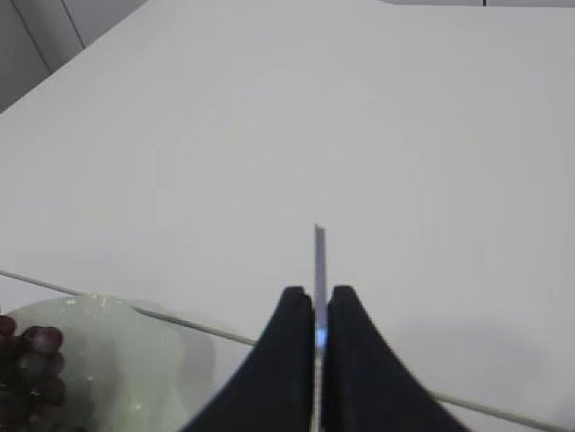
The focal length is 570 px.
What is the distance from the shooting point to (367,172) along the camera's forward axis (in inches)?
22.32

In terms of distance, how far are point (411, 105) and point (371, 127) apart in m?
0.06

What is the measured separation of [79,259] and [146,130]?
0.21 metres

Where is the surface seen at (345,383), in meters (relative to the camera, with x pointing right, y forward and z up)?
(0.009, 0.085, -0.024)

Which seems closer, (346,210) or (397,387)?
(397,387)

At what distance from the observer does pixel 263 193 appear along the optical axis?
576mm

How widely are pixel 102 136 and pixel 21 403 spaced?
1.320 ft

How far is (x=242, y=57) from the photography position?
80.0cm

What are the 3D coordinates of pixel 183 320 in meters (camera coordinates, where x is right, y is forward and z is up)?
(-0.084, 0.481, -0.085)

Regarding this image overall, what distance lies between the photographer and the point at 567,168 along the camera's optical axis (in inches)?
20.23

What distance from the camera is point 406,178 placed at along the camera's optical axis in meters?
0.55

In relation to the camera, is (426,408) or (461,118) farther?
(461,118)

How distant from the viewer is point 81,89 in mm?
824

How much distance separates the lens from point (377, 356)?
89 mm

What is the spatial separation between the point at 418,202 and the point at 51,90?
0.58 metres

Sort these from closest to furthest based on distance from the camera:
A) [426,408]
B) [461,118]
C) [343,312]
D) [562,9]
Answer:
[426,408]
[343,312]
[461,118]
[562,9]

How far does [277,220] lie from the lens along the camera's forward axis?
54.4 cm

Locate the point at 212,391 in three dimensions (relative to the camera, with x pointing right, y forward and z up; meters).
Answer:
(-0.053, 0.428, -0.126)

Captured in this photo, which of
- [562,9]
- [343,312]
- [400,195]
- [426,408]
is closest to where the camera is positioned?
[426,408]

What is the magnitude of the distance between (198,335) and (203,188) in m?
0.18

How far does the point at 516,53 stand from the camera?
67.0 cm

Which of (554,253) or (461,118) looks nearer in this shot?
(554,253)

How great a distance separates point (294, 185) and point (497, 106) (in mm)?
237
